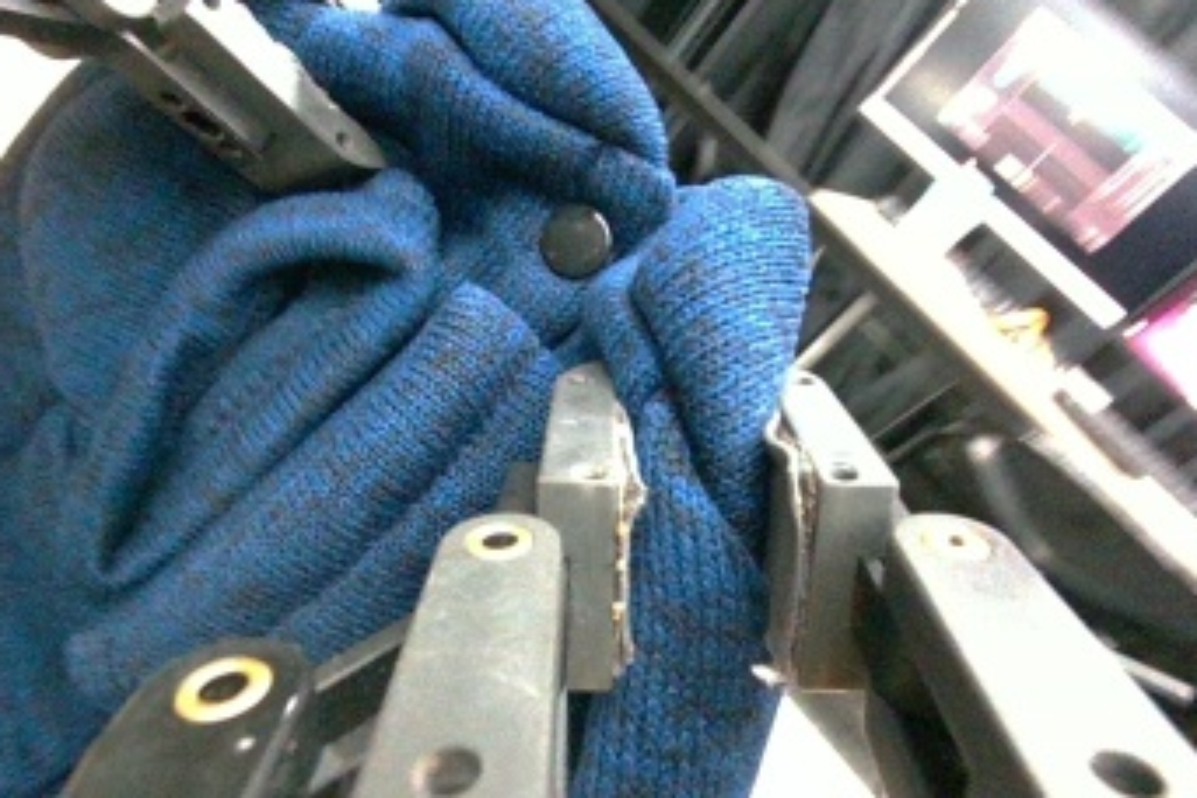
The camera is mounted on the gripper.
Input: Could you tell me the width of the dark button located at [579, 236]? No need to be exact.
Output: 1 cm.
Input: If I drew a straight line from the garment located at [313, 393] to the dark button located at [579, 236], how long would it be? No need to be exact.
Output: 5 cm.
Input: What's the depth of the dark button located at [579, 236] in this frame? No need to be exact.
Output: 12 cm.
